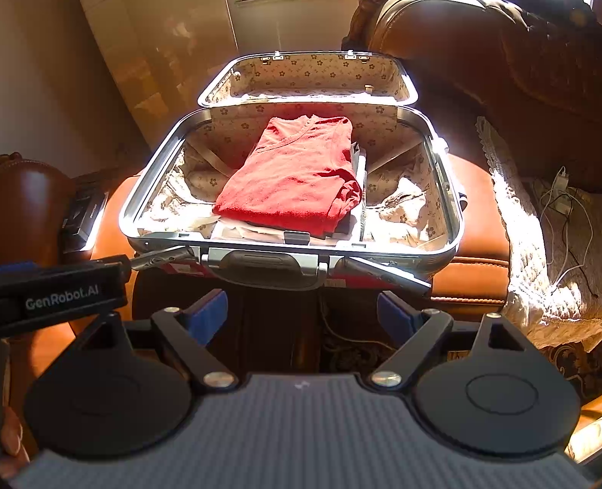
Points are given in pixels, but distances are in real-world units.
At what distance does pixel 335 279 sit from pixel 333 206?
0.088 m

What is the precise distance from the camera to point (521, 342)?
6.3 cm

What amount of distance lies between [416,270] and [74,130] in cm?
132.9

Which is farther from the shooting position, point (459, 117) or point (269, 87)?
point (269, 87)

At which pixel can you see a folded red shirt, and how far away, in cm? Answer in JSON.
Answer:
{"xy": [294, 176], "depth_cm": 37.7}

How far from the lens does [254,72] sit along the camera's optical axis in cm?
74.7

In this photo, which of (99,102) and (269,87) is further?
(99,102)

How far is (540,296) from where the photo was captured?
0.426 meters

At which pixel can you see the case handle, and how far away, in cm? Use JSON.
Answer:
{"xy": [263, 263], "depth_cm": 31.5}

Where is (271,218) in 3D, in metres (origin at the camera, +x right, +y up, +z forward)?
(-0.037, 0.033, 0.355)

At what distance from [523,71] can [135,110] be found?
1.409m

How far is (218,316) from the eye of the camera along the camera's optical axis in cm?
12.0

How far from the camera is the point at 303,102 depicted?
0.488m

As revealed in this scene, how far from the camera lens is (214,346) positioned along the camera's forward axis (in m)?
0.447

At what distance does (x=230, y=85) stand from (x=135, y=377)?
821 millimetres

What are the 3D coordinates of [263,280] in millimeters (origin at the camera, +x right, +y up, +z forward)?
(-45, -42, 333)

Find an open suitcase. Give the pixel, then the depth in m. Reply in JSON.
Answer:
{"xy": [149, 187], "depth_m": 0.434}

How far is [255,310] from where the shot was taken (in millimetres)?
451

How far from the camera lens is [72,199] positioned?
553 millimetres

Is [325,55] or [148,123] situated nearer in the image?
[325,55]

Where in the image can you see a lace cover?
(530, 244)
